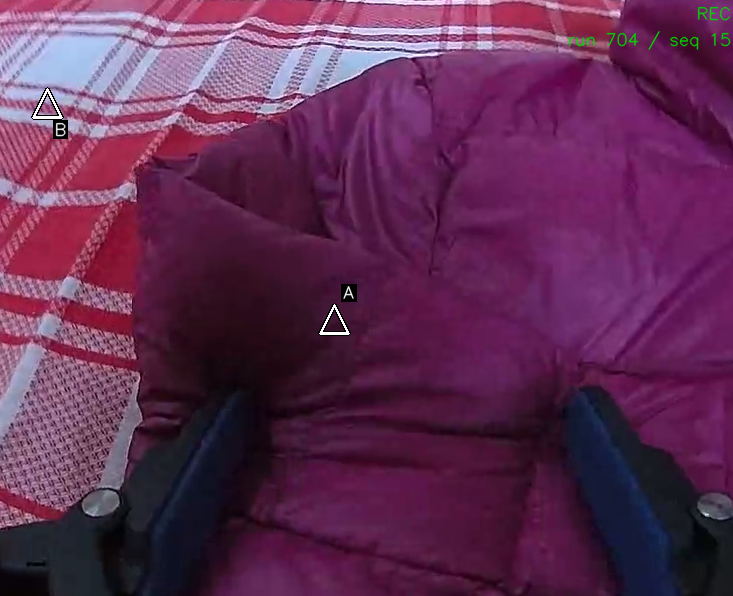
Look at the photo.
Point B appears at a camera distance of 206 mm.
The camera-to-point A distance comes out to 107 mm.
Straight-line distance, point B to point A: 195 mm.
